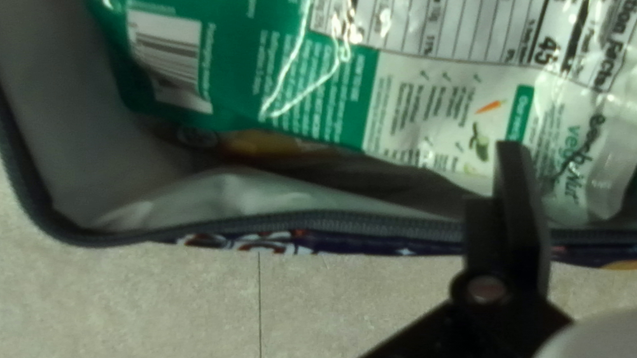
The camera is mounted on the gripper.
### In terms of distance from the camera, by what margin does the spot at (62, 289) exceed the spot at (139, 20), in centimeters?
14.0 cm

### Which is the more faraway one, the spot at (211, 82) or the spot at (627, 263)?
the spot at (627, 263)

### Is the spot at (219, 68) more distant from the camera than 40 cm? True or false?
false

